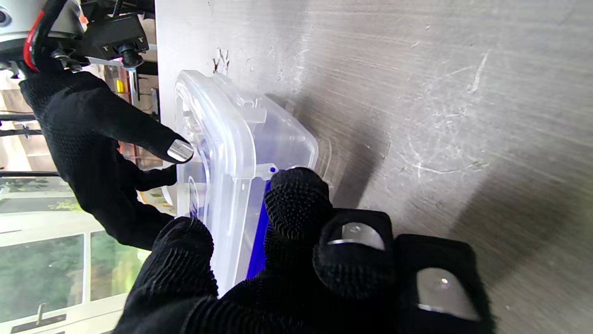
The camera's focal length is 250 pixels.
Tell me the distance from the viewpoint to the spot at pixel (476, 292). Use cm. 7.3 cm
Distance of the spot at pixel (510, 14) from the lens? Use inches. 3.5 in
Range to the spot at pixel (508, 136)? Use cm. 9.4 cm
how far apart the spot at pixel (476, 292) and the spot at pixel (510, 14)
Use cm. 9.7 cm
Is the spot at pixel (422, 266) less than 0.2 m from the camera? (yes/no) yes
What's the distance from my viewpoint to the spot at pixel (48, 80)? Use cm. 19.6 cm
